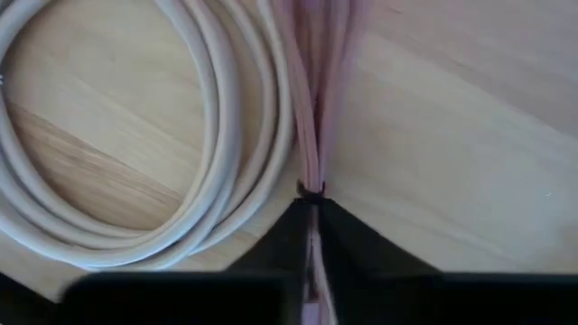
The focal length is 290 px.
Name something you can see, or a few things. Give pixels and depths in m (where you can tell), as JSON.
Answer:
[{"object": "white coil", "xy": [163, 171], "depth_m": 0.129}, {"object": "pink cable", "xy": [315, 107]}]

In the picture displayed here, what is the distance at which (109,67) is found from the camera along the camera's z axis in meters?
0.122

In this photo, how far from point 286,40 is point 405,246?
0.310 feet

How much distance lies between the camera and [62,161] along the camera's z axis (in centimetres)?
13.4

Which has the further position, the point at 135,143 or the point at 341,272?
the point at 135,143

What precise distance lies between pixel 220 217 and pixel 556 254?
13.3 cm

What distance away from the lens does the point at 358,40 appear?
0.107 meters

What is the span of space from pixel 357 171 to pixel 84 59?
0.124m

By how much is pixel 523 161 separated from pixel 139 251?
156mm

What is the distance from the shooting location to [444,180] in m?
0.113

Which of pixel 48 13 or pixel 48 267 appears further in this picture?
pixel 48 267

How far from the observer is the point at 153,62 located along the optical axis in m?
0.119

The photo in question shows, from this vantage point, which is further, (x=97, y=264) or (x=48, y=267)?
(x=48, y=267)

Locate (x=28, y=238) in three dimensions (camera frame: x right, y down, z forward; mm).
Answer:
(-112, 34, 126)

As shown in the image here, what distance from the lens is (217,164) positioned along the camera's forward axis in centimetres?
11.5

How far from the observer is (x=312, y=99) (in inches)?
4.39

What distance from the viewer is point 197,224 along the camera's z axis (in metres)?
0.123

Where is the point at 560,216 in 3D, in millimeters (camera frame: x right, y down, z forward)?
(102, 21, 109)
